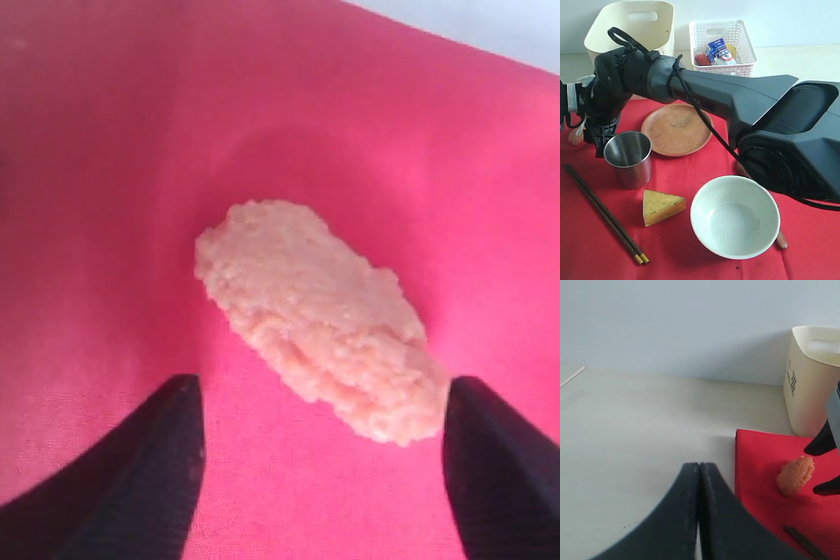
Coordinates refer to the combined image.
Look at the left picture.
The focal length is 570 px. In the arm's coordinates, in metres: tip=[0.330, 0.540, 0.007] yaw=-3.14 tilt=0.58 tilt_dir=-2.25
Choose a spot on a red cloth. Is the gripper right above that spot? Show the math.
Red cloth: at (92, 293)
Spot straight below the gripper: (307, 404)
Error right in the picture ~ -0.044 m
Error up in the picture ~ 0.023 m
Picture right, in the arm's axes = (cos(yaw), sin(yaw)) = (cos(-3.14), sin(-3.14)) = (-1.000, -0.002)
Picture up, in the arm's axes = (-sin(yaw), cos(yaw)) = (0.002, -1.000)
Move = error right * picture right + error up * picture up = -0.044 * (-1.000, -0.002) + 0.023 * (0.002, -1.000) = (0.044, -0.023) m
New position = tip + move = (0.330, 0.540) + (0.044, -0.023) = (0.374, 0.517) m
Distance to move = sqrt(0.044**2 + (-0.023)**2) = 0.050 m
Lined up (within 0.02 m)? 0.050 >= 0.02, so no
